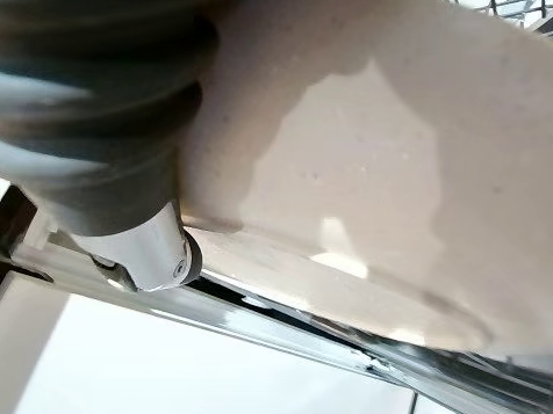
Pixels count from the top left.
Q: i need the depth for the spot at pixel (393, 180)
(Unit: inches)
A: 3.5
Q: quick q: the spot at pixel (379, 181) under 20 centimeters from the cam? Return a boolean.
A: true
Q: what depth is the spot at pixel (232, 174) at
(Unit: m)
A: 0.096
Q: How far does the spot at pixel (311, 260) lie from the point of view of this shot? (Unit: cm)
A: 12.6
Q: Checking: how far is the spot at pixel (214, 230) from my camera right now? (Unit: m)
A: 0.113
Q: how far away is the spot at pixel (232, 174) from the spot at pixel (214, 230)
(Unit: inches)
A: 1.0
